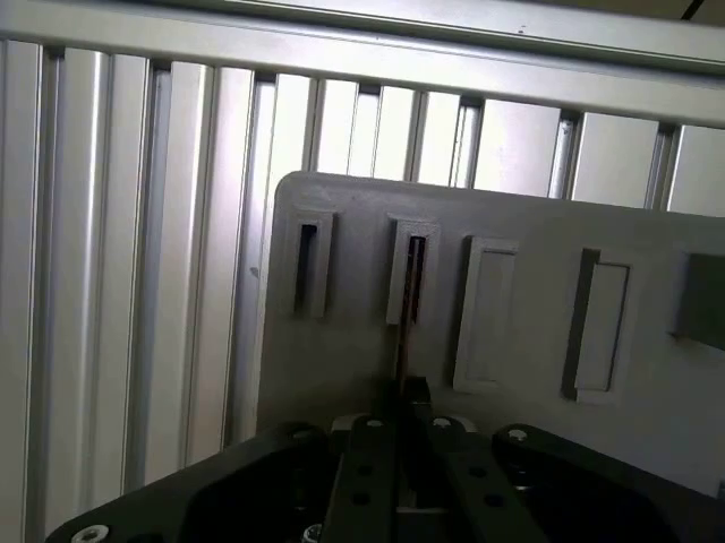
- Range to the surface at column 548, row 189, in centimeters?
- About 17.5 cm from the camera.
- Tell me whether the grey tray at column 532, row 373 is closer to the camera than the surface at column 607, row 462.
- No
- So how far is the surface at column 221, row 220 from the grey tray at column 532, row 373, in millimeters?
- Approximately 135 mm.
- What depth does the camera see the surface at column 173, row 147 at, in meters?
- 0.171 m or so.
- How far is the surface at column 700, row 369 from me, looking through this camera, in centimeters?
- The camera is 17.6 cm from the surface at column 700, row 369.
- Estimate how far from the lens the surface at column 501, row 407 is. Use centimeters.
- 17.3 cm from the camera.
